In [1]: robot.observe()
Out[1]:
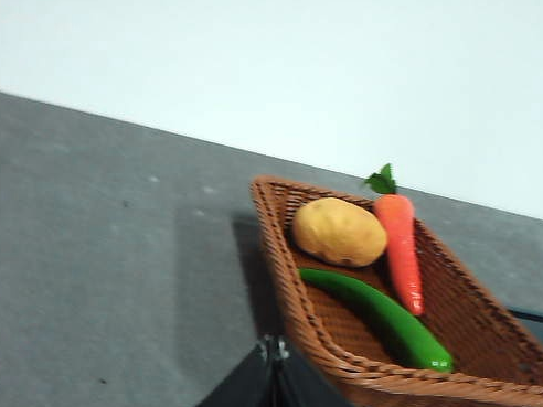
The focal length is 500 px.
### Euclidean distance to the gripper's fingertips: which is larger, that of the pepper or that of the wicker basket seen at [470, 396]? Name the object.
the pepper

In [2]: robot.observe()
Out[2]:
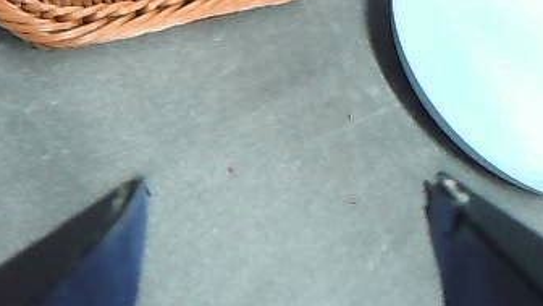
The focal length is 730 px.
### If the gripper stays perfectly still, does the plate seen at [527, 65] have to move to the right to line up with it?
no

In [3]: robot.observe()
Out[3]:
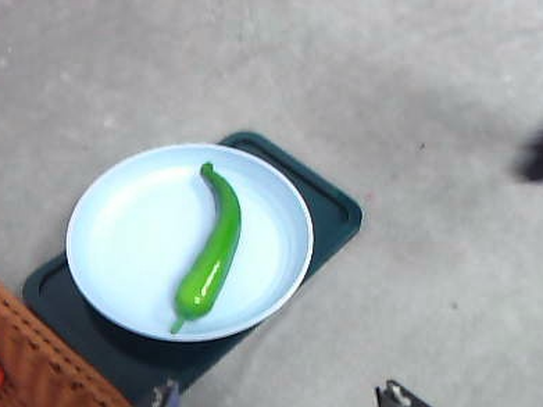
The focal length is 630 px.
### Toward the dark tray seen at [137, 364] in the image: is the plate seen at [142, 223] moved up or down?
down

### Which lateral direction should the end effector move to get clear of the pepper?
right

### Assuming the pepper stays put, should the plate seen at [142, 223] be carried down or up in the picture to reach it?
down

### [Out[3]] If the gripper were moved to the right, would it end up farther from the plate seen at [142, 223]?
yes

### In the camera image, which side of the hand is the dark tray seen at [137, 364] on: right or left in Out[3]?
left

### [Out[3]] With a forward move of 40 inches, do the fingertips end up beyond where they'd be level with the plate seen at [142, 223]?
yes

